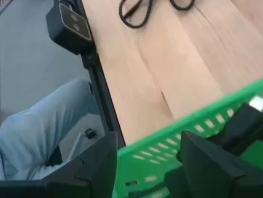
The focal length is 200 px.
In this image, the silver plug seen at 259,105 sits on the gripper's right.
The gripper's vertical error to the silver plug seen at 259,105, expressed in its own frame, is 1.9 cm up.
